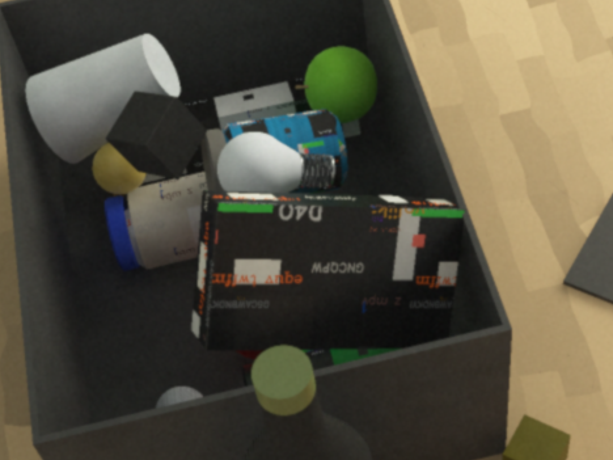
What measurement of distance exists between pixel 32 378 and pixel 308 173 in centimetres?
24.9

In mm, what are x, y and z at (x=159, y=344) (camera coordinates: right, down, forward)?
(-117, 90, 973)

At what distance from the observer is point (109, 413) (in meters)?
0.941

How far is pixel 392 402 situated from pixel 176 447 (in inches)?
5.58

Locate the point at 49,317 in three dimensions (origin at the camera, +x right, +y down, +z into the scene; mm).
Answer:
(-182, 62, 870)

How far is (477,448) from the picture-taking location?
0.875 metres

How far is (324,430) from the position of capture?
64.5 centimetres

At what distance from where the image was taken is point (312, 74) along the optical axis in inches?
38.42

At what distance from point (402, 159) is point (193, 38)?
0.673 ft

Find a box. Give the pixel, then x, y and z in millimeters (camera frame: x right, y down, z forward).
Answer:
[324,270], at (11, 26, 787)

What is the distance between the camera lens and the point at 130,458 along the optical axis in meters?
0.780

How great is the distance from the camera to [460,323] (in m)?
0.931

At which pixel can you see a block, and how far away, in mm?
(156, 134), 885 mm

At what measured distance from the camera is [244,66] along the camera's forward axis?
42.79 inches

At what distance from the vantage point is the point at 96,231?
1047mm

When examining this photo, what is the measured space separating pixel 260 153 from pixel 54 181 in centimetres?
25.7
